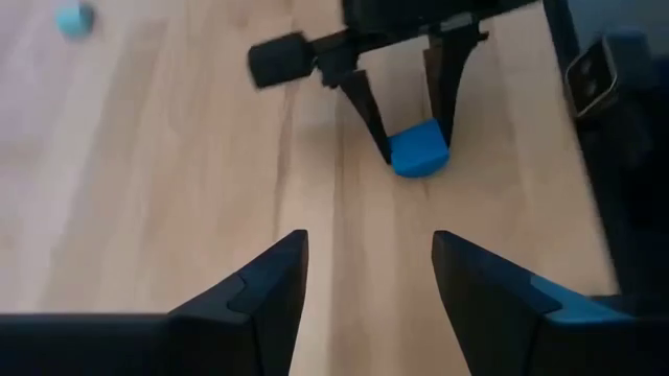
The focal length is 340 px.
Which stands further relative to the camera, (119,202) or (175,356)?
(119,202)

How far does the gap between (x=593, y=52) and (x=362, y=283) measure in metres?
0.227

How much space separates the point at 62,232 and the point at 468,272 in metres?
0.338

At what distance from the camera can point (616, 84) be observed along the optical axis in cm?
21.2

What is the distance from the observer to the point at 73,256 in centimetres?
27.7

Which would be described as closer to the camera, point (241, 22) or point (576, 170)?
point (576, 170)

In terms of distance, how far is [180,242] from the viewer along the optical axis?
0.880 ft

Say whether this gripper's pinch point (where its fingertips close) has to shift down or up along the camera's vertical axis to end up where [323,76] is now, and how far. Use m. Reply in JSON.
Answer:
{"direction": "up", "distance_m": 0.090}

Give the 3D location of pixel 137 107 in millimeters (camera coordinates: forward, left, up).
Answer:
(326, 194, 82)

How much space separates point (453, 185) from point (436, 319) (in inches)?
3.80

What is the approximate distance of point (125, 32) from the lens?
0.368 m

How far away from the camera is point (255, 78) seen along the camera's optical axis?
0.208 meters

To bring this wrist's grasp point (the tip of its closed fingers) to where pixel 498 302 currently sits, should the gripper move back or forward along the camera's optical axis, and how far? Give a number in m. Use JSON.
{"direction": "back", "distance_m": 0.041}

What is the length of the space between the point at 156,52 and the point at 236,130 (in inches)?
5.65

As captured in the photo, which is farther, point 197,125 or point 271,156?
point 197,125

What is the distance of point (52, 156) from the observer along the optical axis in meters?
0.319

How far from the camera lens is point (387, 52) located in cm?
30.6

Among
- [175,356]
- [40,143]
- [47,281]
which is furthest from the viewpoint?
[40,143]

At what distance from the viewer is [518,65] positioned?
0.283 meters

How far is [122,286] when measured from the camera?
0.858 ft

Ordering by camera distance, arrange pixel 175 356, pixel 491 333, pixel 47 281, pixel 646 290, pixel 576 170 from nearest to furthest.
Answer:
pixel 175 356 → pixel 491 333 → pixel 646 290 → pixel 576 170 → pixel 47 281

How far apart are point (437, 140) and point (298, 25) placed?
0.196m

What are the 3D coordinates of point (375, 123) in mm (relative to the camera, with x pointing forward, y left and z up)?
(231, -26, 46)

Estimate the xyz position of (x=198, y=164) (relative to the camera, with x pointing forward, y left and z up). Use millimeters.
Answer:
(292, 120, 23)

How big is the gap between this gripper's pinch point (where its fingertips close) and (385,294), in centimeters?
13.5

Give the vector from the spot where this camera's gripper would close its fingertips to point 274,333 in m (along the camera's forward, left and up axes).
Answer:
(-0.037, 0.024, -0.012)

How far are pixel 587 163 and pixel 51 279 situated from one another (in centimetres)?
42.7
